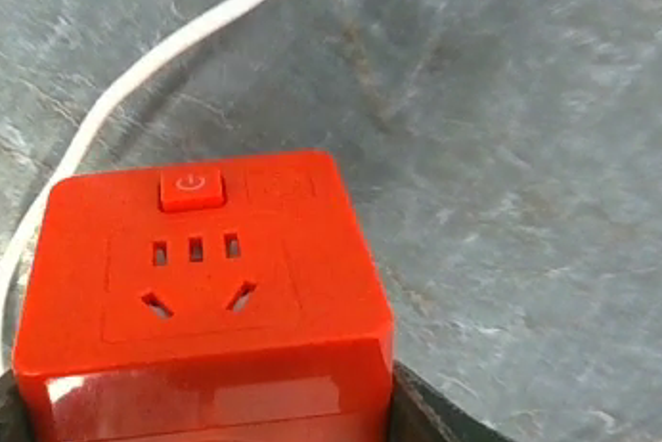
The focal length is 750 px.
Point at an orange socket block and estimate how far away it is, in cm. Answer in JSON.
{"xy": [201, 356], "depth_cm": 11.4}
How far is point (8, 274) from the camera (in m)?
0.215
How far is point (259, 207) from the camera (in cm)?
14.2
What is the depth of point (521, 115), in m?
0.206
